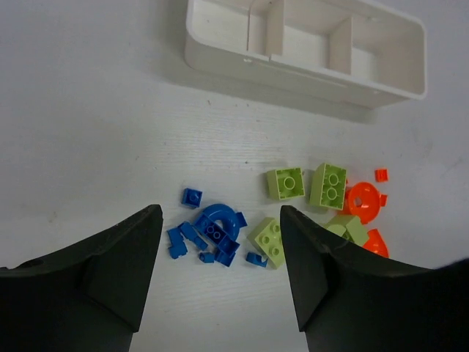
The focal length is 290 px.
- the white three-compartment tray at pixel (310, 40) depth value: 13 inches
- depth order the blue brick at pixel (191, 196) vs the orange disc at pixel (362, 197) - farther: The orange disc
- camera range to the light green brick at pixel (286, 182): 12 inches
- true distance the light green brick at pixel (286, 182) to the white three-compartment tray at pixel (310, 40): 7 inches
